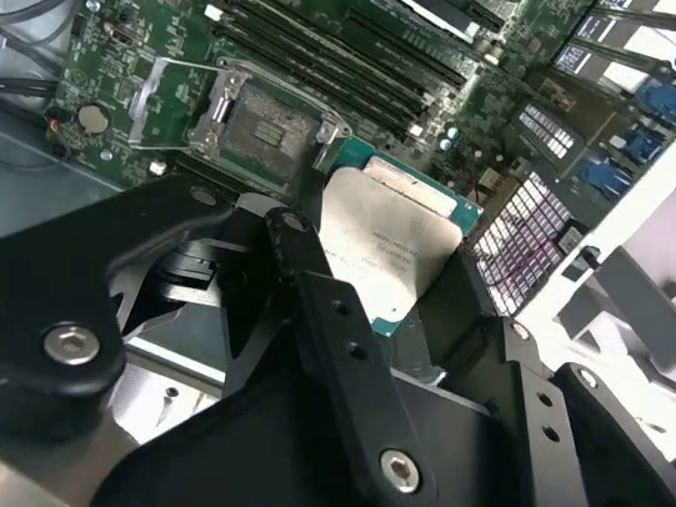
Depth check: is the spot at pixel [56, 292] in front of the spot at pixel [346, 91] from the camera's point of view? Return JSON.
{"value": true}

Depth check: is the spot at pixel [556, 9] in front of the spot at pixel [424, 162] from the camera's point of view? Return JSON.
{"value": true}

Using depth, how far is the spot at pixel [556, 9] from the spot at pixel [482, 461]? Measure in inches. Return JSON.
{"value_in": 12.6}

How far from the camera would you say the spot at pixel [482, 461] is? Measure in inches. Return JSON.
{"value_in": 3.2}

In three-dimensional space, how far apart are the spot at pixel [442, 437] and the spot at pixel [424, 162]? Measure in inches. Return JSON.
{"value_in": 11.9}

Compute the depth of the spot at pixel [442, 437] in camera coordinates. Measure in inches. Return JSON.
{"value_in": 3.2}

